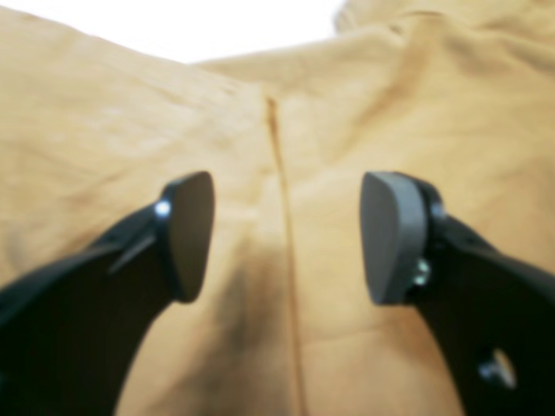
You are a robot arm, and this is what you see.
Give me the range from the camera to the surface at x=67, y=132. 0.207 m
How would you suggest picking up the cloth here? Pinch a raised fold gently and lift slowly so the fabric doesn't snag or slip.
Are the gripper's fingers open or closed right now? They're open.
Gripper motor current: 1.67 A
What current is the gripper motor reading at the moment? The gripper motor current reads 1.67 A.
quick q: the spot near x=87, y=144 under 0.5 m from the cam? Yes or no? yes
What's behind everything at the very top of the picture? There is a plain, bright white area, but it's too washed out to tell what it is.
